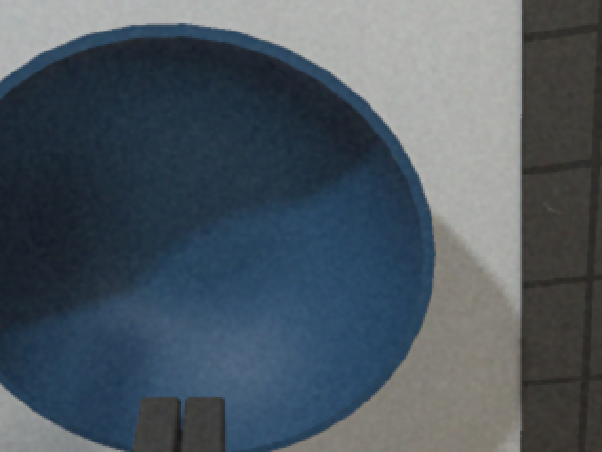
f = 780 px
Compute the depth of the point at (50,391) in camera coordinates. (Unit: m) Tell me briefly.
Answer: About 0.23 m.
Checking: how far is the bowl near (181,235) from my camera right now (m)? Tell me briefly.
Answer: Close to 0.24 m.
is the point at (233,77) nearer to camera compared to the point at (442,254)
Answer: Yes
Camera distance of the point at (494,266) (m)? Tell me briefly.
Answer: About 0.25 m from the camera.
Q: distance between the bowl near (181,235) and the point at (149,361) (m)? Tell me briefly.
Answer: My estimate is 0.04 m.
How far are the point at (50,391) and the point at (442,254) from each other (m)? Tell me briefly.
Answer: Best guess: 0.13 m.
